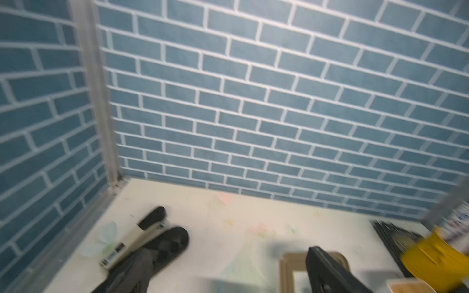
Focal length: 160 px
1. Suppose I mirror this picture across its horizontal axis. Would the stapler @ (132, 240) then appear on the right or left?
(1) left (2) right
(1)
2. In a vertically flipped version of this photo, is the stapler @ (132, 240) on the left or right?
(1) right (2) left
(2)
